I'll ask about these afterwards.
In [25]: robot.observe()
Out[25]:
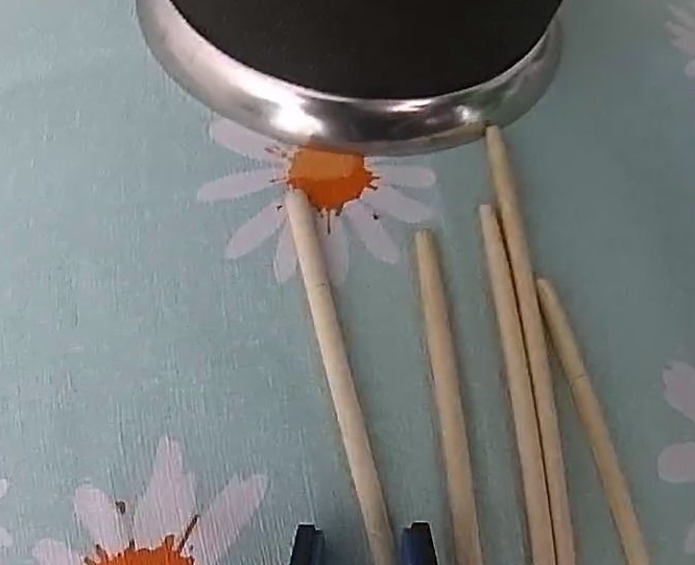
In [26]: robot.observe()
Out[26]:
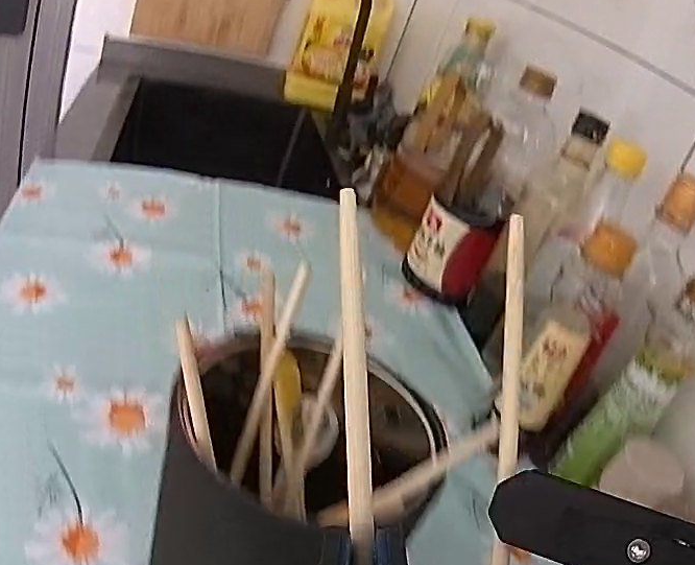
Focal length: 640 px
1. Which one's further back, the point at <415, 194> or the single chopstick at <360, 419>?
the point at <415, 194>
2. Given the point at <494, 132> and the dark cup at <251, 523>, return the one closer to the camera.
the dark cup at <251, 523>
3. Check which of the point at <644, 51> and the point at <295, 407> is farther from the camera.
the point at <644, 51>
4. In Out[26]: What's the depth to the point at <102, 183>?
27.1 inches
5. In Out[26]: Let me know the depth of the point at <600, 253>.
16.7 inches
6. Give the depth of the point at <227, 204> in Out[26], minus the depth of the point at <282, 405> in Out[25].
23.3 inches
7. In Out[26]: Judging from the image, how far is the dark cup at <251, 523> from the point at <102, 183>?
23.0 inches
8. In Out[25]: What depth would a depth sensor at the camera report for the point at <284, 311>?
5.5 inches
